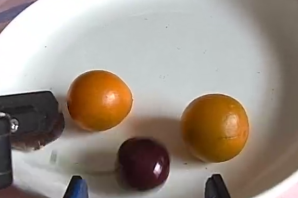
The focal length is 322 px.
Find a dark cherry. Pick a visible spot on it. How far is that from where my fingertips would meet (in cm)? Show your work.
Where the fingertips would meet: pixel (152, 191), depth ~ 12.9 cm
Dark cherry: pixel (144, 164), depth ~ 15.6 cm
Ahead = object depth - fingertip depth = 15.6 - 12.9 = 2.7 cm
Right of the fingertips ~ -0.3 cm
Down from the fingertips ~ -0.6 cm
Straight-line distance = sqrt(ahead**2 + right**2 + down**2) = sqrt(2.7**2 + (-0.3)**2 + (-0.6)**2) = 2.8 cm
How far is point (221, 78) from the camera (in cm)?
22.2
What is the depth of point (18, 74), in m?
0.234
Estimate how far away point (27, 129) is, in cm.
13.5
